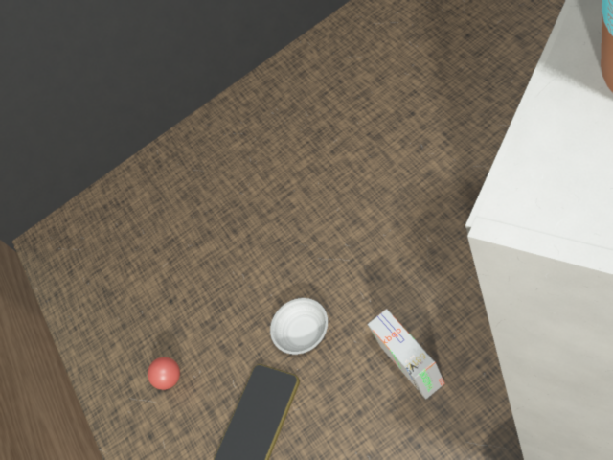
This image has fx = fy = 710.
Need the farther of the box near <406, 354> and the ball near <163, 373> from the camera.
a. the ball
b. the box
a.
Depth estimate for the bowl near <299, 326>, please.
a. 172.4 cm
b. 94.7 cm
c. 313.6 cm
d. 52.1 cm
b.
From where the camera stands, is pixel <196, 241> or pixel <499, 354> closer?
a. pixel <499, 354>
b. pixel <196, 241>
a.
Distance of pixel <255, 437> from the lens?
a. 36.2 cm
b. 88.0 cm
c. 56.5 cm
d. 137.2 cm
b.
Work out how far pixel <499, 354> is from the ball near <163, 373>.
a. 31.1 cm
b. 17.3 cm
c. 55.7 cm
c.
